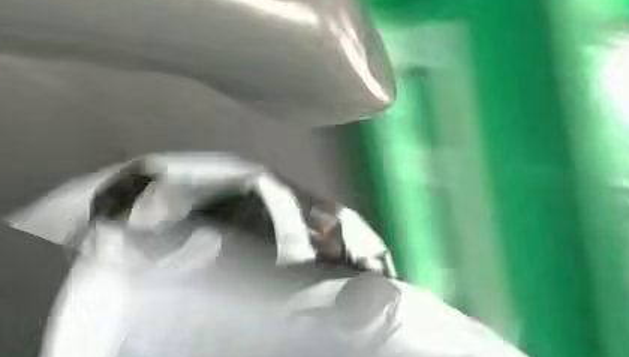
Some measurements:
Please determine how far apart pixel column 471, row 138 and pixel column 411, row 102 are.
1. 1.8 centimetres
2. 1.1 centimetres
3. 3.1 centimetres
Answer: 3. 3.1 centimetres
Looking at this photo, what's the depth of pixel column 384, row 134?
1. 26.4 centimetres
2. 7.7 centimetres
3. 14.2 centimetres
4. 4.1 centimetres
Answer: 1. 26.4 centimetres
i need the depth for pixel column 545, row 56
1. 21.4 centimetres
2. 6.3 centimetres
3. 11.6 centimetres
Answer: 1. 21.4 centimetres
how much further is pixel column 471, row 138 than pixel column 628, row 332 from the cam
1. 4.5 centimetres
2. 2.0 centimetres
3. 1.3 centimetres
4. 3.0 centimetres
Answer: 1. 4.5 centimetres
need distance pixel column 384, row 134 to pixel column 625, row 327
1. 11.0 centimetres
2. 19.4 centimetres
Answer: 1. 11.0 centimetres
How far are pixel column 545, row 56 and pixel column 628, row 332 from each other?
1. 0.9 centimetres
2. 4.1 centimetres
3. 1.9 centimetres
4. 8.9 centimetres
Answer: 4. 8.9 centimetres
